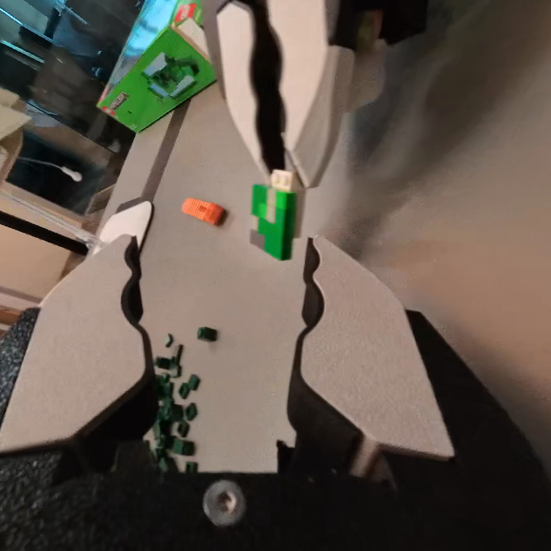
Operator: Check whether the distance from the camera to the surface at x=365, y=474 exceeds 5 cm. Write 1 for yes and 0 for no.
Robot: 1
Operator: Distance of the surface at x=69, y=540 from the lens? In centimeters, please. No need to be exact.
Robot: 4 cm
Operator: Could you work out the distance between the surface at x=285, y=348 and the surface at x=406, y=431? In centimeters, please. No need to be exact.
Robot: 12 cm
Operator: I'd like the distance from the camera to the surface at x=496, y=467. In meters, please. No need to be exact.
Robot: 0.07 m
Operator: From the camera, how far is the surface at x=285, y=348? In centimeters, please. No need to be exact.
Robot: 19 cm
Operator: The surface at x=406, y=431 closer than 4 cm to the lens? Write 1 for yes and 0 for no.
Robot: 0
